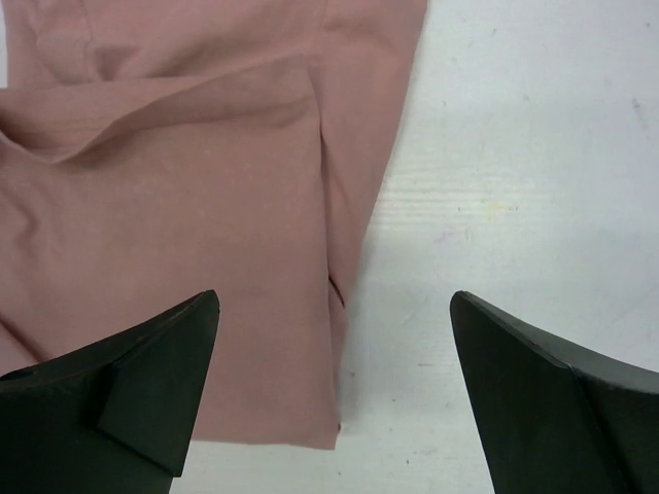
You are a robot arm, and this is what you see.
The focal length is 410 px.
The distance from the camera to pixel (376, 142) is 24.3 cm.
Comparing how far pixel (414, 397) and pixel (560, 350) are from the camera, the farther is pixel (414, 397).
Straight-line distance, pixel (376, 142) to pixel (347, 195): 3.6 cm.
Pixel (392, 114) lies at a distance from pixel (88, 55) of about 20.7 cm.
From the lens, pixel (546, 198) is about 25.1 cm away.
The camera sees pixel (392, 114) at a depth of 24.7 cm.
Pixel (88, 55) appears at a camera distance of 26.7 cm.
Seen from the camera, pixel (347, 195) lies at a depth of 24.2 cm.
